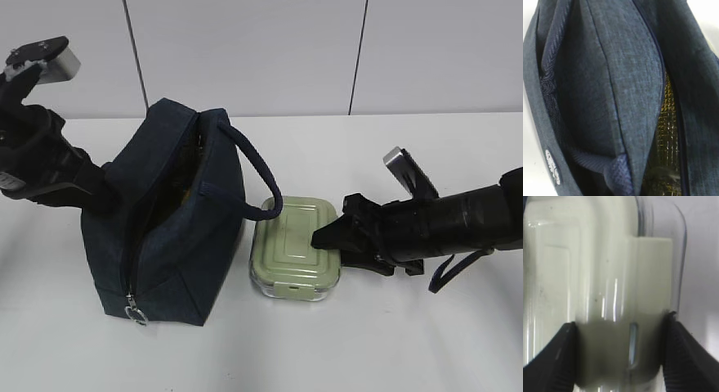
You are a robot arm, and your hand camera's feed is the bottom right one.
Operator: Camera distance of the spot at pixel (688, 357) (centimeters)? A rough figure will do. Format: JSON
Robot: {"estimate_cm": 9}
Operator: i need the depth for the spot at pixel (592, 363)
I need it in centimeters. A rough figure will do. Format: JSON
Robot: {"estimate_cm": 10}
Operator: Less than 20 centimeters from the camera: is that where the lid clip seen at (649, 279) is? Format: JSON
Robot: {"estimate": true}
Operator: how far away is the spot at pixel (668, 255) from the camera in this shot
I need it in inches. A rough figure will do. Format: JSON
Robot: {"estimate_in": 4}
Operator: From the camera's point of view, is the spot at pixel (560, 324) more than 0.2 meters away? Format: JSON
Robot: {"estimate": false}
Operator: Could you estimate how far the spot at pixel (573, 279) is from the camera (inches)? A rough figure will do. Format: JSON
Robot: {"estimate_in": 4}
